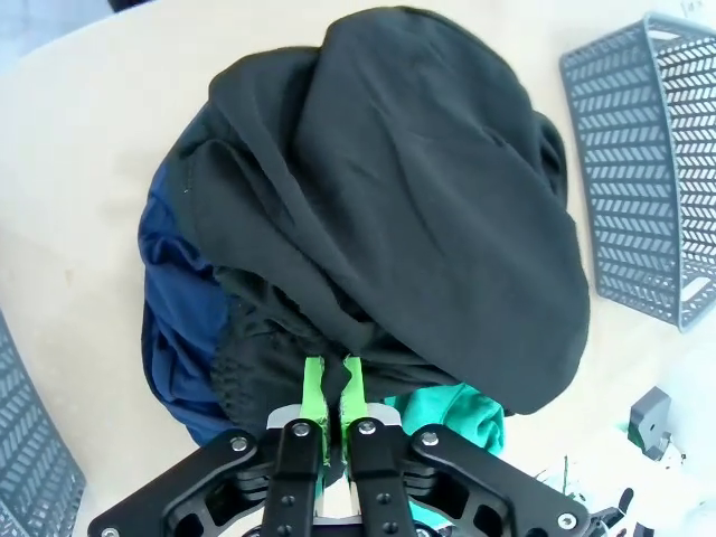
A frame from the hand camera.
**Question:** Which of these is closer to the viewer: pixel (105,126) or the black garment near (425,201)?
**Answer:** The black garment near (425,201)

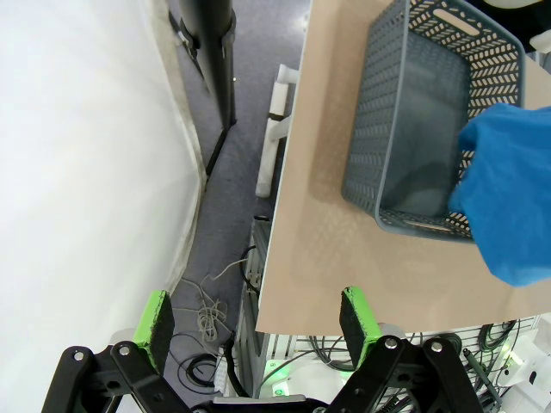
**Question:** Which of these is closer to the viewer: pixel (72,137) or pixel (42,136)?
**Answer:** Pixel (42,136)

